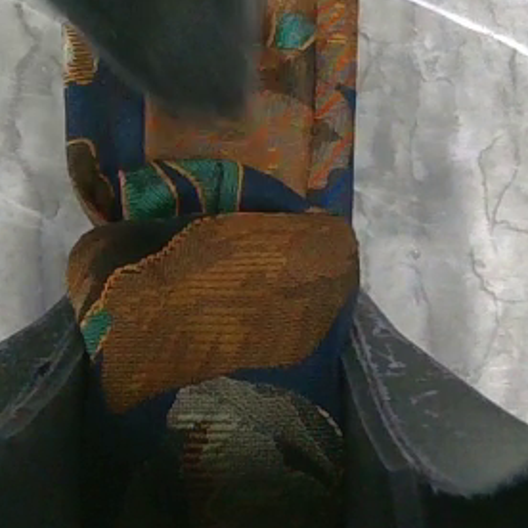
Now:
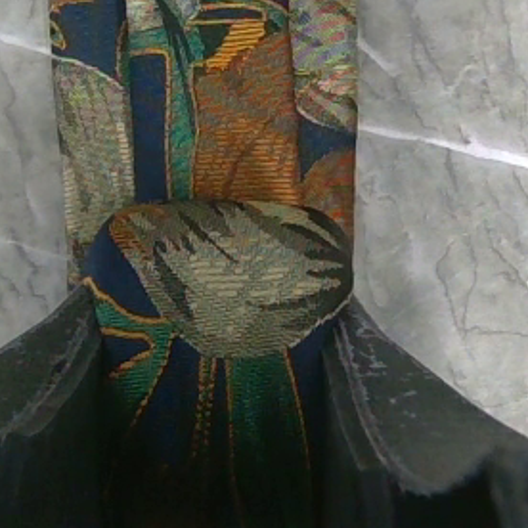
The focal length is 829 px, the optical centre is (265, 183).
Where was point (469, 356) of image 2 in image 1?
[493, 247]
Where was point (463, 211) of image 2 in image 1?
[517, 110]
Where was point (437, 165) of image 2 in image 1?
[500, 61]
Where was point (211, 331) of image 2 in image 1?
moved
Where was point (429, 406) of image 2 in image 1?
on the gripper
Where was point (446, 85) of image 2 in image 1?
out of view
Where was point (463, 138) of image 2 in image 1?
out of view
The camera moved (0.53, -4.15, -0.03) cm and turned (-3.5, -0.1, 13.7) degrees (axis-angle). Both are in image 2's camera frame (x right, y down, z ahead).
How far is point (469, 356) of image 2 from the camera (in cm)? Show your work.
In image 1: (493, 247)
Lens distortion: small
Without the rotation = (493, 247) rotated by (3.5, 0.1, -13.7) degrees = (497, 141)
Parallax in y = 141 - 356 = -215 px
Pixels from centre = 141 - 183 = -42 px
Depth = (focal length · move down - pixels from centre · move ahead) / parallax = (829 · (-4.15) - (-42) · (-0.03)) / (-215) = (-3440.35 - 1.26) / (-215) = -3441.61 / (-215) = 16.0 cm
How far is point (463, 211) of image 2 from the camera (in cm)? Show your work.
In image 1: (517, 110)
Lens distortion: small
Without the rotation = (517, 110) rotated by (3.5, 0.1, -13.7) degrees = (490, 0)
Parallax in y = 0 - 211 = -211 px
Pixels from centre = 0 - 183 = -183 px
Depth = (focal length · move down - pixels from centre · move ahead) / parallax = (829 · (-4.15) - (-183) · (-0.03)) / (-211) = (-3440.35 - 5.49) / (-211) = -3445.84 / (-211) = 16.3 cm
